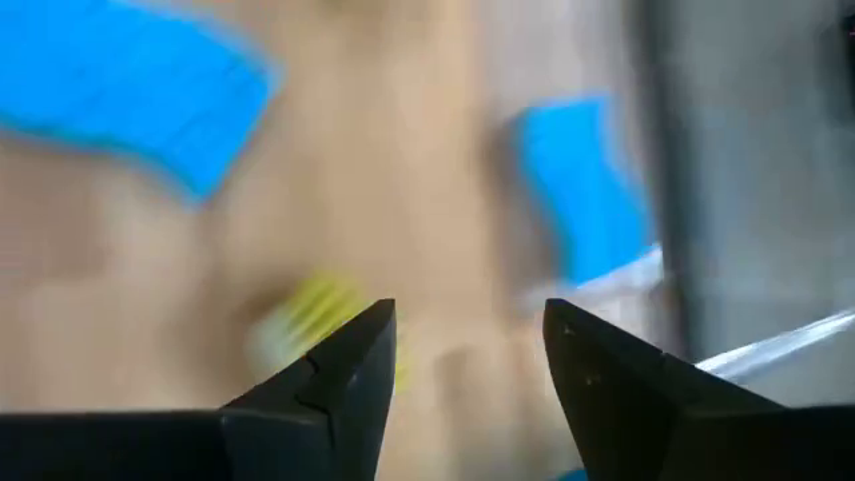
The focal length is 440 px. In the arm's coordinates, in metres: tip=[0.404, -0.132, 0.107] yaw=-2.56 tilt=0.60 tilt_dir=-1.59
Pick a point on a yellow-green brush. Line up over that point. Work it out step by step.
Yellow-green brush: pixel (314, 314)
Going straight down, the gripper lands at: (373, 304)
Offset right in the image ≈ -0.030 m
Offset up in the image ≈ -0.003 m
Image right, in the arm's axes = (cos(yaw), sin(yaw)) = (cos(-2.56), sin(-2.56)) = (-0.836, -0.549)
Image up, in the arm's axes = (-sin(yaw), cos(yaw)) = (0.549, -0.836)
Move = offset right × image right + offset up × image up = -0.030 × (-0.836, -0.549) + (-0.003) × (0.549, -0.836) = (0.023, 0.019) m
New position = tip + move = (0.404, -0.132) + (0.023, 0.019) = (0.427, -0.113) m
Distance to move = √(0.023² + 0.019²) = 0.030 m
Lined up before moving (within 0.02 m)? 0.030 ≥ 0.02, so no
